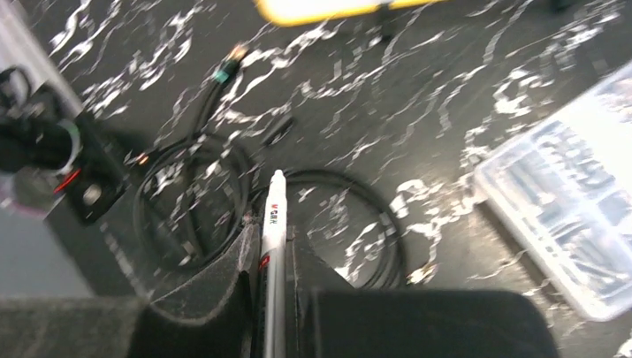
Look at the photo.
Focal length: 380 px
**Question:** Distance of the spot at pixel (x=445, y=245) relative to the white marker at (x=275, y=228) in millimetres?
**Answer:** 240 millimeters

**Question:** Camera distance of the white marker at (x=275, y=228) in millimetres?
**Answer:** 135 millimeters

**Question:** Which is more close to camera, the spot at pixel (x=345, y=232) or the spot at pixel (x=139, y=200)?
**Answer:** The spot at pixel (x=345, y=232)

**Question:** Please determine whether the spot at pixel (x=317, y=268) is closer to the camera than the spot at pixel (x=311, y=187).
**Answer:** Yes

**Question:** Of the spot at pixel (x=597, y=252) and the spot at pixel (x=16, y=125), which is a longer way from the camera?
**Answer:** The spot at pixel (x=16, y=125)

